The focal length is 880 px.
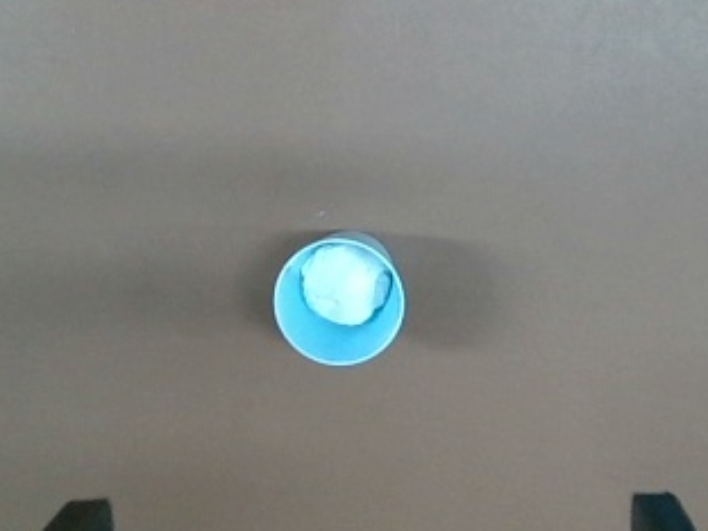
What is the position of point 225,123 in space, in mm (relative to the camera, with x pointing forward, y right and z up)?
(585, -84, 94)

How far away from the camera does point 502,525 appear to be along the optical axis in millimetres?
625

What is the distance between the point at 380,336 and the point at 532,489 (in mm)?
175

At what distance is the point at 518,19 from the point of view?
0.546 m

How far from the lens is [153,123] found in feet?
1.939

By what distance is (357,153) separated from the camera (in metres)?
0.579

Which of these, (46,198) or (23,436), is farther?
(23,436)

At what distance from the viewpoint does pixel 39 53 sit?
0.590 metres

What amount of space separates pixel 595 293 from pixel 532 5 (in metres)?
0.195

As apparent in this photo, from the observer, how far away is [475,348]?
59.9 cm

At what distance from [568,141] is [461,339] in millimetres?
151

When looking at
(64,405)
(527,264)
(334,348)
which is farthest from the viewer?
(64,405)

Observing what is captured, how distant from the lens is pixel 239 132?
0.585 meters

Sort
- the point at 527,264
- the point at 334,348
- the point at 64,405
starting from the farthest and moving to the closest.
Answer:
the point at 64,405, the point at 527,264, the point at 334,348

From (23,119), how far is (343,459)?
31.7cm

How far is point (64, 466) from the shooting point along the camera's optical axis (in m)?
0.655

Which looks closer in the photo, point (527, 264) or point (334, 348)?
point (334, 348)

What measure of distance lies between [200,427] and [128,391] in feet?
0.185

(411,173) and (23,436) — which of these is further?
(23,436)

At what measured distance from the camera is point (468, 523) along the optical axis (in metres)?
0.628

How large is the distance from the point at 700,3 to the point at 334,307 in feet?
0.998

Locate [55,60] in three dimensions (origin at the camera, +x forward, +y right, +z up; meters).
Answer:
(0.590, -0.197, 0.137)

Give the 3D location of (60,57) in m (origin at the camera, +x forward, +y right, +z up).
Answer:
(0.589, -0.193, 0.138)
